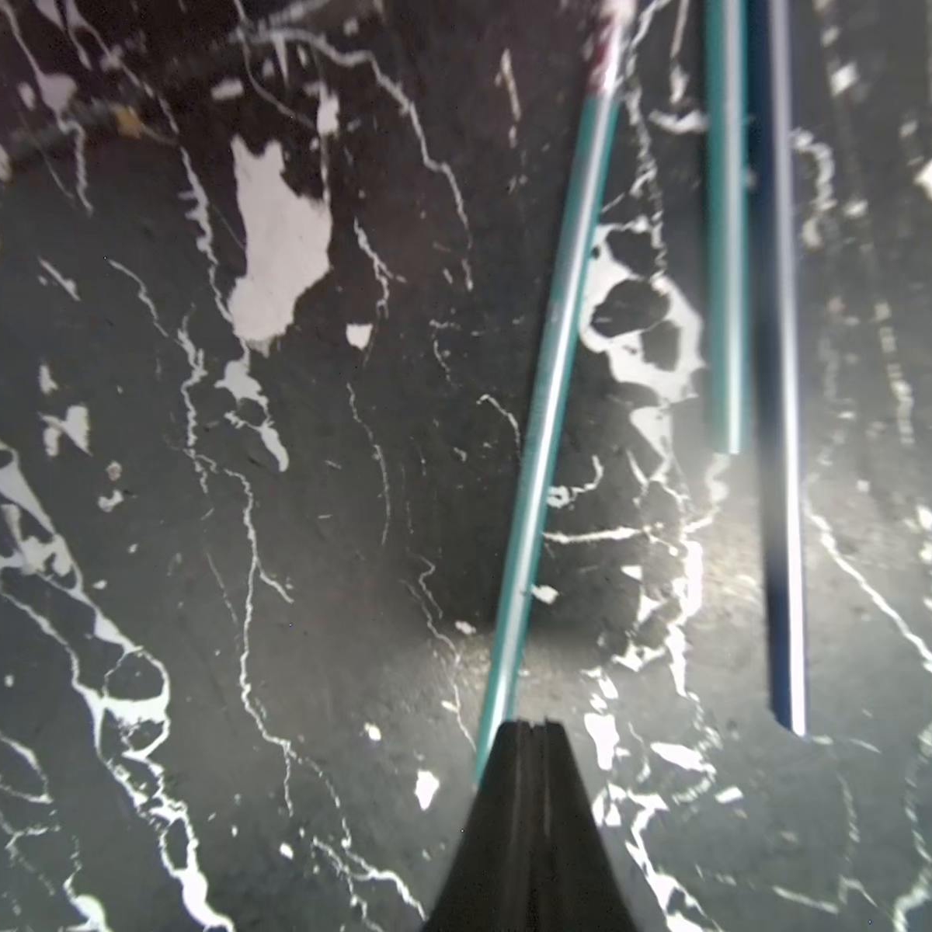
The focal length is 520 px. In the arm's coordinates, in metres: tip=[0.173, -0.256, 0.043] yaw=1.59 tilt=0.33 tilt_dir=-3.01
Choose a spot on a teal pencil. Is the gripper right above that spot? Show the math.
Teal pencil: at (594, 133)
Where the gripper would land: (539, 651)
Error right in the picture ≈ 0.012 m
Error up in the picture ≈ 0.111 m
Picture right, in the arm's axes = (cos(yaw), sin(yaw)) = (cos(1.59), sin(1.59)) = (-0.019, 1.000)
Picture up, in the arm's axes = (-sin(yaw), cos(yaw)) = (-1.000, -0.019)
Move = error right × picture right + error up × picture up = 0.012 × (-0.019, 1.000) + 0.111 × (-1.000, -0.019) = (-0.111, 0.010) m
Target = tip + move = (0.173, -0.256) + (-0.111, 0.010) = (0.062, -0.246) m
Distance to move = √((-0.111)² + 0.010²) = 0.111 m
Lined up (within 0.02 m)? 0.111 ≥ 0.02, so no
